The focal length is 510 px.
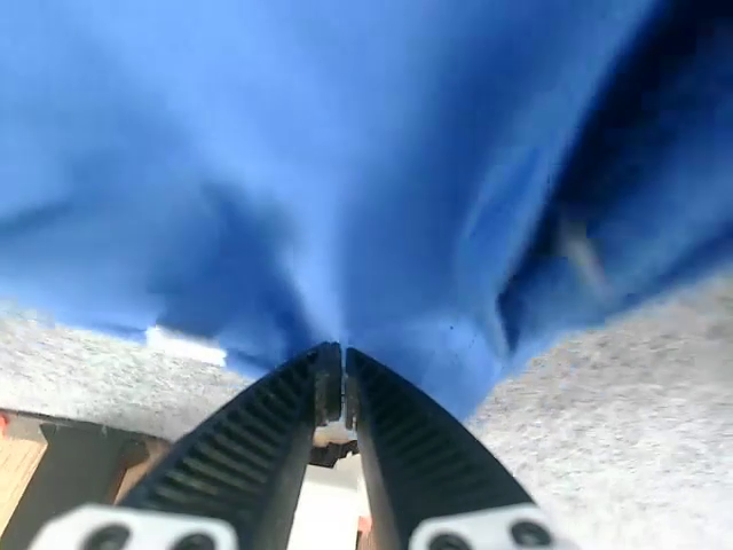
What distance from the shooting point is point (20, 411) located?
0.263 metres

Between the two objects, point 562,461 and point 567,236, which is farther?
point 562,461

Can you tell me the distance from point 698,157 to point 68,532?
5.29 inches

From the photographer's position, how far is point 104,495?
0.258 m

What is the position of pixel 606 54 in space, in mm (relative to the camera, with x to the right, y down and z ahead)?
(44, -43, 100)

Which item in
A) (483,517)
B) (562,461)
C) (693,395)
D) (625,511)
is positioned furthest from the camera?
(625,511)

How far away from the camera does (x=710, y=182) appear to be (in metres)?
0.117

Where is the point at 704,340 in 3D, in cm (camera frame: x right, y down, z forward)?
(10.3, 2.1, 16.3)

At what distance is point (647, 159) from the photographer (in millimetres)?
116

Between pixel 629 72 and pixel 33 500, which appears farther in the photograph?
pixel 33 500

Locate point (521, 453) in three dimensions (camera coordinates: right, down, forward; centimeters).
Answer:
(6.6, 8.2, 23.9)

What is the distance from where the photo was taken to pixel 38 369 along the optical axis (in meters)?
0.226

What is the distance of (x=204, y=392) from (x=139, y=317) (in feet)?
0.208

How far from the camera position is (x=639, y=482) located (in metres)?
0.250

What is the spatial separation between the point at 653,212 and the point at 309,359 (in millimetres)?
91

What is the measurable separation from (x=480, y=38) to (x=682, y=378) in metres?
0.143

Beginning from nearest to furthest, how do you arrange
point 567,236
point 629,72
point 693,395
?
point 629,72 → point 567,236 → point 693,395

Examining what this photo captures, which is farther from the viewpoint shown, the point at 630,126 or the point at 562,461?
the point at 562,461

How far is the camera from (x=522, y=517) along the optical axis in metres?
0.076

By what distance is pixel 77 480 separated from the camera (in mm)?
258

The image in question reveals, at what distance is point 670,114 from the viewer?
10.8 centimetres

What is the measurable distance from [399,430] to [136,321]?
0.116m
